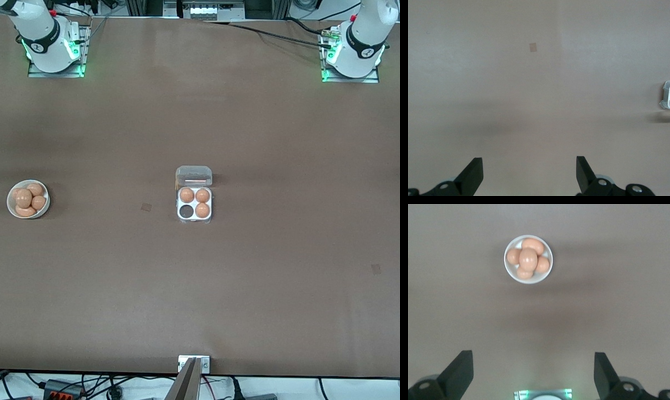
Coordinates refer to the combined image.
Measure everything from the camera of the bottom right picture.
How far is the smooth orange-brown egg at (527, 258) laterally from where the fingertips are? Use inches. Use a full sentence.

For the fingers to line up with the smooth orange-brown egg at (527, 258), the hand should shift 1.4 in left.

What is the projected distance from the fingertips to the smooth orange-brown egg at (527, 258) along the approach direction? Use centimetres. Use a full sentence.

In the pointing direction, the distance still to close between the jaws and the smooth orange-brown egg at (527, 258) is 32.9 cm.

